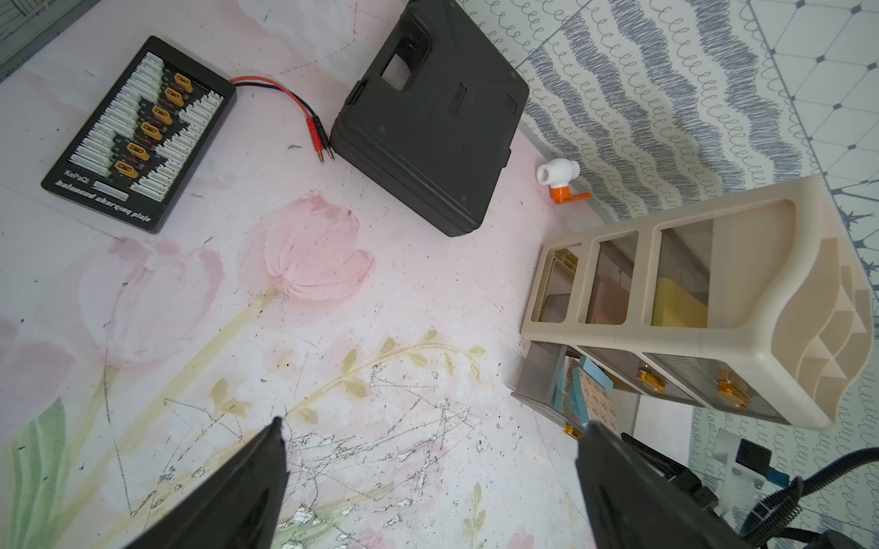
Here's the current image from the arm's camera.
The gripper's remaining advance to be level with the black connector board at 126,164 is 184 millimetres.
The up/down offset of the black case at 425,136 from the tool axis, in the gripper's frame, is 56 millimetres up.
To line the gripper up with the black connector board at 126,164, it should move 237 millimetres to the left and 46 millimetres up.
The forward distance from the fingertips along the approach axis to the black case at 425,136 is 290 millimetres.
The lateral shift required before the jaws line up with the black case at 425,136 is 8 millimetres to the left.
